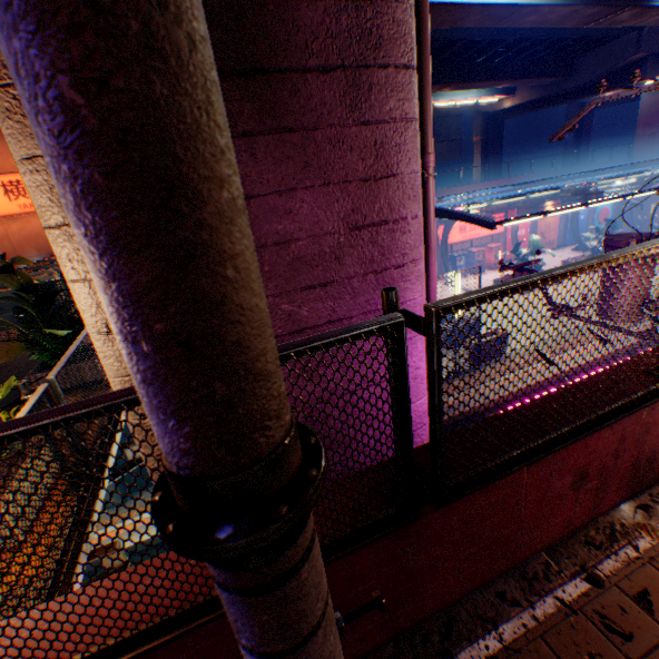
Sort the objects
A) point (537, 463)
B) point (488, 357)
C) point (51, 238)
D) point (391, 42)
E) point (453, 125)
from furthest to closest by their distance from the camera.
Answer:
point (453, 125), point (488, 357), point (391, 42), point (51, 238), point (537, 463)

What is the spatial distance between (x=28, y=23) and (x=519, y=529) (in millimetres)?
3151

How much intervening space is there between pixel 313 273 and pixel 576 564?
299 centimetres

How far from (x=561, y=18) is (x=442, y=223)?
13173 mm

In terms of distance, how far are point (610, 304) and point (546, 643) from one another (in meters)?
2.13

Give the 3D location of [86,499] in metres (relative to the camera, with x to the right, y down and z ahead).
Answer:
(-2.39, 1.67, 3.56)

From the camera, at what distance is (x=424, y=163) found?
3603 millimetres

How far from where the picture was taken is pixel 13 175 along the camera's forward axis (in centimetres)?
1505

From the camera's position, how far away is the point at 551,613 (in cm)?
235

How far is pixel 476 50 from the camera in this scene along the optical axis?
2305 centimetres

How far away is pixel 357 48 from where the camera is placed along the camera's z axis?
266cm

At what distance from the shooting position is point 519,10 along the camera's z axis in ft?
43.7

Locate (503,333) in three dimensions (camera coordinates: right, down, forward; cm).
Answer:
(829, 17, 1677)

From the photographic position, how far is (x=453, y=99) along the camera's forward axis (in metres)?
30.4

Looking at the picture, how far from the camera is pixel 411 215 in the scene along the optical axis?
329 cm

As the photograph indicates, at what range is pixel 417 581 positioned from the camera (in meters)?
2.23

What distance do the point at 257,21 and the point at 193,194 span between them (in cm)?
281

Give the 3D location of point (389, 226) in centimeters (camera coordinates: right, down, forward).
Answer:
(54, -94, 321)

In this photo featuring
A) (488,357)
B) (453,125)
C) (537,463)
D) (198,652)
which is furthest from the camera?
(453,125)

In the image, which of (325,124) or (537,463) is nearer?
(537,463)

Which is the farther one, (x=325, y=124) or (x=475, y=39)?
(x=475, y=39)

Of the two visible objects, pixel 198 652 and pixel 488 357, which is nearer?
pixel 198 652

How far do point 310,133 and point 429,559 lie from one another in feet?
10.1
